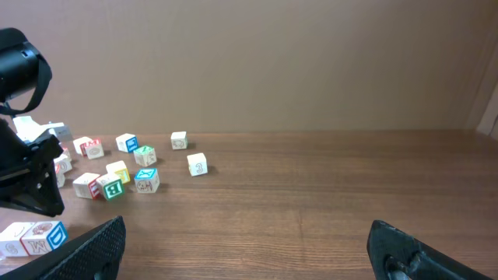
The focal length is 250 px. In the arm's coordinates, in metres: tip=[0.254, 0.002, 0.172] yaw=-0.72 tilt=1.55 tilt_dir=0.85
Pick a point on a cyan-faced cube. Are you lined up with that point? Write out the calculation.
Cyan-faced cube: pixel (148, 176)
Going straight down, the gripper lands: below the picture
Offset right in the picture ≈ -0.165 m
Offset up in the picture ≈ 0.274 m
Picture right, in the arm's axes = (cos(yaw), sin(yaw)) = (cos(-0.72), sin(-0.72)) = (0.752, -0.659)
Picture up, in the arm's axes = (-sin(yaw), cos(yaw)) = (0.659, 0.752)
Move = offset right * picture right + offset up * picture up = -0.165 * (0.752, -0.659) + 0.274 * (0.659, 0.752) = (0.056, 0.315) m
New position = tip + move = (0.254, 0.002) + (0.056, 0.315) = (0.310, 0.317) m
Length of the move = sqrt(0.056^2 + 0.315^2) = 0.320 m
Lined up (within 0.02 m)? 0.320 >= 0.02, so no
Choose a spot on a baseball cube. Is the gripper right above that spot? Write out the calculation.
Baseball cube: pixel (198, 162)
Going straight down, the gripper lands: below the picture
Offset right in the picture ≈ -0.092 m
Offset up in the picture ≈ 0.321 m
Picture right, in the arm's axes = (cos(yaw), sin(yaw)) = (cos(-0.72), sin(-0.72)) = (0.752, -0.659)
Picture up, in the arm's axes = (-sin(yaw), cos(yaw)) = (0.659, 0.752)
Move = offset right * picture right + offset up * picture up = -0.092 * (0.752, -0.659) + 0.321 * (0.659, 0.752) = (0.142, 0.302) m
New position = tip + move = (0.254, 0.002) + (0.142, 0.302) = (0.396, 0.304) m
Length of the move = sqrt(0.142^2 + 0.302^2) = 0.334 m
Lined up (within 0.02 m)? 0.334 >= 0.02, so no
